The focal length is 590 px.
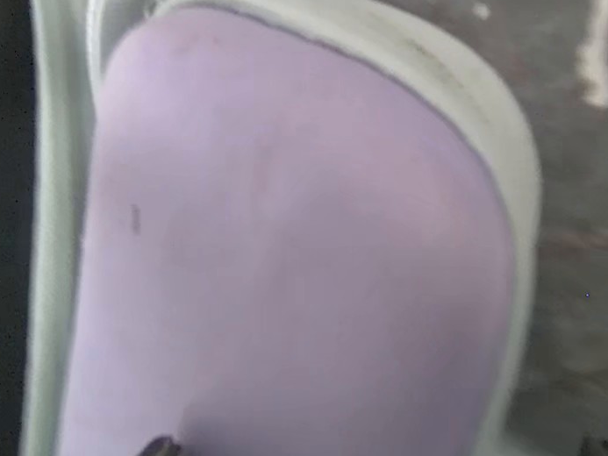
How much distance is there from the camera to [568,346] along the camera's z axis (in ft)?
0.33

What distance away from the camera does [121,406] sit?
0.11 metres

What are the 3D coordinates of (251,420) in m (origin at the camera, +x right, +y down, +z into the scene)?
(-0.007, 0.025, 0.092)

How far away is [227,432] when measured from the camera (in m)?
0.10

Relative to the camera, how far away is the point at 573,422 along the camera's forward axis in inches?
4.04

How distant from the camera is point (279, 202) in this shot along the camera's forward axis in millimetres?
85

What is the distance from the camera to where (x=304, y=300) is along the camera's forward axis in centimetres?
8.4

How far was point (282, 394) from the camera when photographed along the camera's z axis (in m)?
0.09

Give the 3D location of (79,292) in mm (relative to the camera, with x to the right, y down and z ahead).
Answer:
(-39, 10, 115)

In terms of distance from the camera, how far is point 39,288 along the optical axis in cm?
14.3

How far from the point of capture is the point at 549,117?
0.09m

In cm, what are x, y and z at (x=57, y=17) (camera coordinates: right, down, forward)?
(-5.2, -4.3, 13.1)

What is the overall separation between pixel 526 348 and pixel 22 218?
11.3 centimetres
